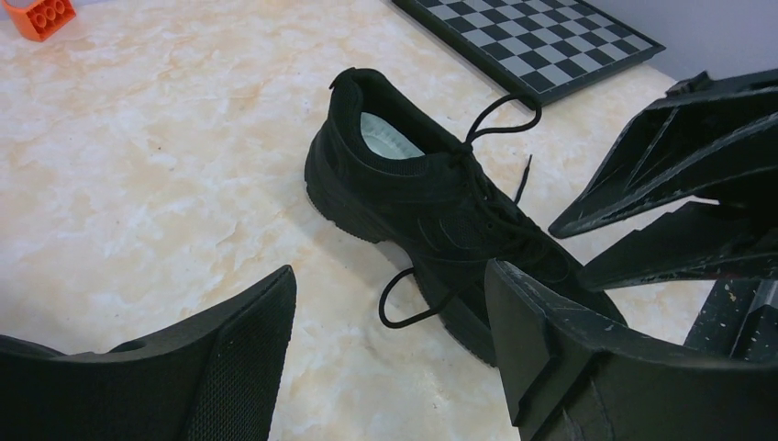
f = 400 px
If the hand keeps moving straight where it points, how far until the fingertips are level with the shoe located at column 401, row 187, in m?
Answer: It's 0.10 metres.
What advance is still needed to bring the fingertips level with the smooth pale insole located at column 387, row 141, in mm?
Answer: Roughly 162 millimetres.
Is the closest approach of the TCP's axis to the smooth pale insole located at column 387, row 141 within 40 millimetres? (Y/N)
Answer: N
